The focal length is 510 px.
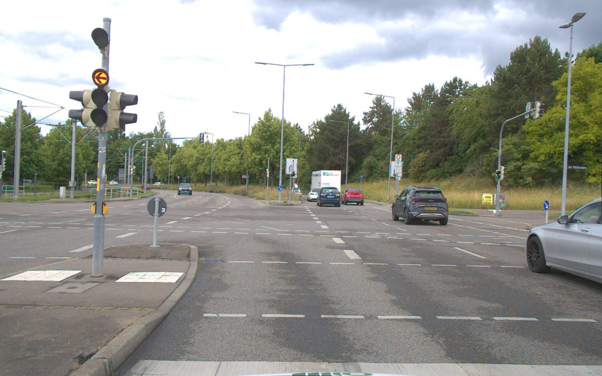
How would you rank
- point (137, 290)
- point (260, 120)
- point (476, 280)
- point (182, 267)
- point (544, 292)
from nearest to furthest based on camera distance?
point (137, 290) < point (544, 292) < point (476, 280) < point (182, 267) < point (260, 120)

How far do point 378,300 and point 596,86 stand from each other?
4933cm

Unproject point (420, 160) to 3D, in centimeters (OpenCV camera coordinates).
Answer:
(1625, -323, 7149)

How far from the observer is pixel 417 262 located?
1034 centimetres

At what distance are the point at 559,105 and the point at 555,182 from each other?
7132mm

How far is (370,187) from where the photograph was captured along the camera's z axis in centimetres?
7822

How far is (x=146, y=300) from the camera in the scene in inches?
259

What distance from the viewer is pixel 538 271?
377 inches

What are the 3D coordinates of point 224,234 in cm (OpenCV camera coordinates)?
(-252, 145, 1564)

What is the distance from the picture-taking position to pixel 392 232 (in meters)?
17.4

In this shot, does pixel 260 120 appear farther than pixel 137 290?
Yes

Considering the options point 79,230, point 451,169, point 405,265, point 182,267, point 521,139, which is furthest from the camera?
point 451,169

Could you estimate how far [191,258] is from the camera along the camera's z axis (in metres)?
10.2

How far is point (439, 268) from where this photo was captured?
9761 mm

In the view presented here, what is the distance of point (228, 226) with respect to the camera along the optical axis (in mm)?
19105

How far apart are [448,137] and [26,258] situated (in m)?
65.8

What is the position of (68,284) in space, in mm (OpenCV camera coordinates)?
(-3485, 1389, 7417)

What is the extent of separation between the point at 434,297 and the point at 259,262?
3994 mm

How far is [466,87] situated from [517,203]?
35.1m

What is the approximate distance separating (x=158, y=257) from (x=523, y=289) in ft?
22.1

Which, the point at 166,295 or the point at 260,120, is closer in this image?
the point at 166,295

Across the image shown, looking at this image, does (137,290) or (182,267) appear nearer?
(137,290)

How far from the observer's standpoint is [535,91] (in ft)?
177
